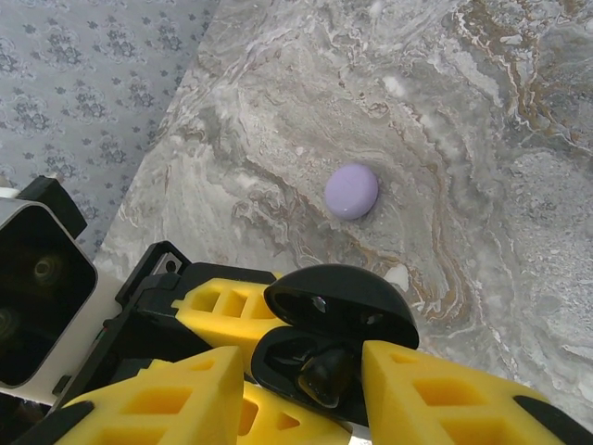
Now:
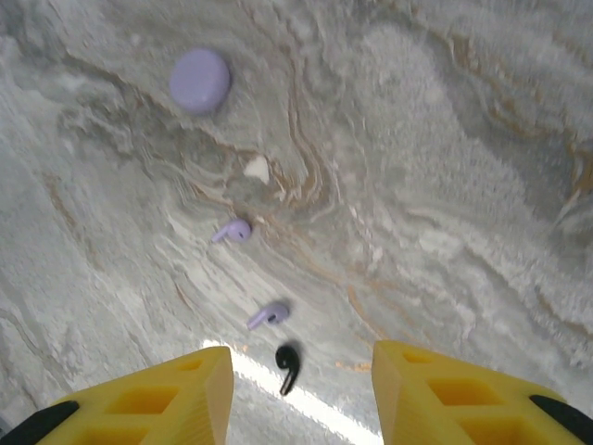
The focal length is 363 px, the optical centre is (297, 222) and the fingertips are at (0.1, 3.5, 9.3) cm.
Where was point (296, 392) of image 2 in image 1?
out of view
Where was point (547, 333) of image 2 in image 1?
out of view
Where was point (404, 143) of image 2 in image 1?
[560, 271]
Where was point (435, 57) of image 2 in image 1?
out of view
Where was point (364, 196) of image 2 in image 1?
[510, 321]
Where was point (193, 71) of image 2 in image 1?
[346, 184]
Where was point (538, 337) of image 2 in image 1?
out of view
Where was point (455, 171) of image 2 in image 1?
out of view
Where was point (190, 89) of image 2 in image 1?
[341, 196]
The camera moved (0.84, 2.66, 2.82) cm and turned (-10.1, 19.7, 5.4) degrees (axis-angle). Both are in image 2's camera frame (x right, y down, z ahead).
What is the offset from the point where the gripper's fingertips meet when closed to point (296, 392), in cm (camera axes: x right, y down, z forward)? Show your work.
Match in image 1: out of view, so can't triangulate
Depth ≈ 23.7 cm
Right of the camera = (x − centre x) × depth / focal length = (296 − 297) × 23.7 / 363 = -0.1 cm
Down from the camera = (y − centre y) × depth / focal length = (392 − 222) × 23.7 / 363 = 11.1 cm
From the fingertips = (right, down, depth) − fingertips = (-0.1, 11.1, 23.7) − (0.1, 3.5, 9.3) = (-0.2, 7.6, 14.4) cm
Between the fingers? no
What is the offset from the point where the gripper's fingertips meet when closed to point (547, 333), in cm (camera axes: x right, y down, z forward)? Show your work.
Match in image 1: out of view, so can't triangulate
Depth ≈ 19.3 cm
Right of the camera = (x − centre x) × depth / focal length = (547 − 297) × 19.3 / 363 = 13.3 cm
Down from the camera = (y − centre y) × depth / focal length = (333 − 222) × 19.3 / 363 = 5.9 cm
From the fingertips = (right, down, depth) − fingertips = (13.3, 5.9, 19.3) − (0.1, 3.5, 9.3) = (13.2, 2.4, 10.0) cm
Between the fingers? no
